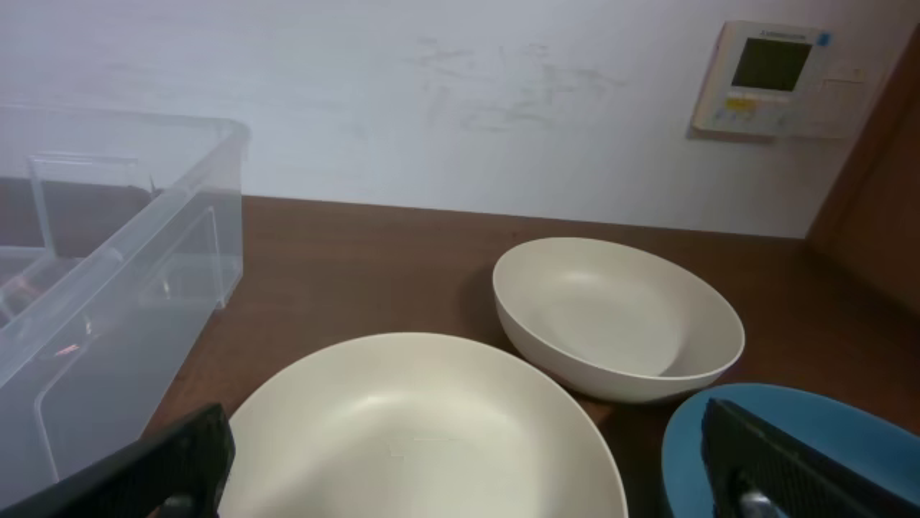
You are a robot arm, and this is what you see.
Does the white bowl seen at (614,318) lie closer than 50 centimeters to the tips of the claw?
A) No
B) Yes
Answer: B) Yes
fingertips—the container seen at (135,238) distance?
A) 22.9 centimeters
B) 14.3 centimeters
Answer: A) 22.9 centimeters
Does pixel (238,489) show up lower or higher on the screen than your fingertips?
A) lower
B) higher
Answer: A) lower
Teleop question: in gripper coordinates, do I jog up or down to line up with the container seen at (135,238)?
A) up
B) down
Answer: B) down
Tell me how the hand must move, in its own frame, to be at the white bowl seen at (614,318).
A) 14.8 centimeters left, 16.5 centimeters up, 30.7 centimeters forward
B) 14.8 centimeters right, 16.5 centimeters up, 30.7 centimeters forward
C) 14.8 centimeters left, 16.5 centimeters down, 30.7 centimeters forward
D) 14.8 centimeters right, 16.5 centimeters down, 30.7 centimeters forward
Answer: D) 14.8 centimeters right, 16.5 centimeters down, 30.7 centimeters forward
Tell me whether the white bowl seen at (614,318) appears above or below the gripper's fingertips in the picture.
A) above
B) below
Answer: A) above
